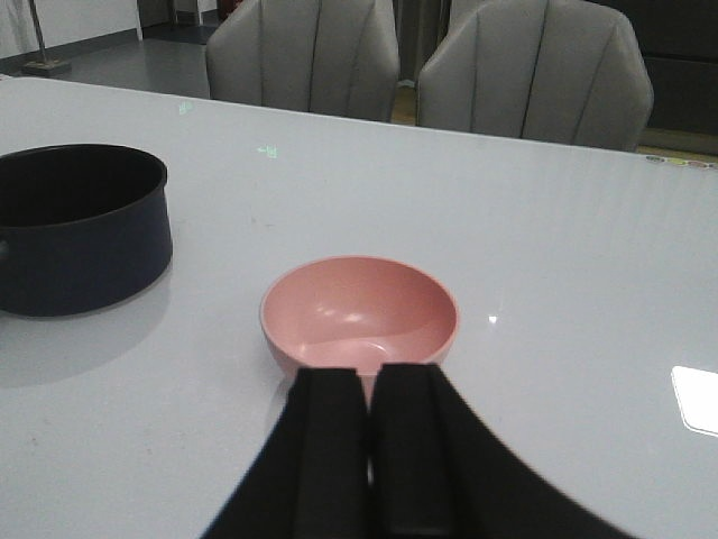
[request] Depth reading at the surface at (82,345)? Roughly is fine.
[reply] 42 cm.
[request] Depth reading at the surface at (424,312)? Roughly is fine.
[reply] 42 cm.
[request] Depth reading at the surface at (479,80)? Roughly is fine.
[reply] 124 cm.
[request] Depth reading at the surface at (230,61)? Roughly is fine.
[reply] 133 cm.
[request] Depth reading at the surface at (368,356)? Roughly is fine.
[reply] 41 cm.
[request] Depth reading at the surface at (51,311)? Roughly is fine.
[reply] 45 cm.
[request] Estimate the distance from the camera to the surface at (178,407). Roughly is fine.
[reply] 37 cm.
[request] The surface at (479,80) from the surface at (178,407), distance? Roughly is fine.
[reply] 108 cm.
